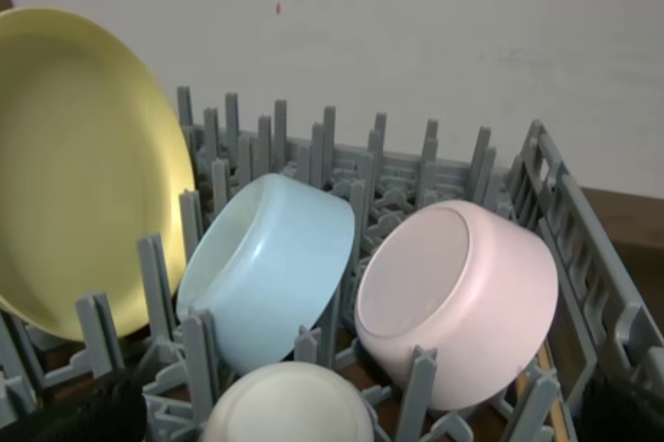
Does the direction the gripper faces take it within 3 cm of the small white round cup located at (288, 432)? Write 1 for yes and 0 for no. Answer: 0
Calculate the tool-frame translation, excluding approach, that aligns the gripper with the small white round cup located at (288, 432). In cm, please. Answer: Move 2.2 cm left and 5.4 cm down.
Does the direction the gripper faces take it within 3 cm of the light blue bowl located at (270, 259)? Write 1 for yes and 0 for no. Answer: 0
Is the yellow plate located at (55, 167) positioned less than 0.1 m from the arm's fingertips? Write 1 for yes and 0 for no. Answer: 0
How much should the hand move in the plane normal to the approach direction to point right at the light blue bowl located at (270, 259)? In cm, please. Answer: Move the gripper 4.1 cm left and 3.8 cm down.
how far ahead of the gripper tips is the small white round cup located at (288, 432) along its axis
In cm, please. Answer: Roughly 3.7 cm ahead of the tips.
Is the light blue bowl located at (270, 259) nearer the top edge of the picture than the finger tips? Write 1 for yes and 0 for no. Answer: 1.
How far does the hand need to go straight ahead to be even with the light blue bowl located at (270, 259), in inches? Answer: Roughly 4.9 in ahead of the tips.
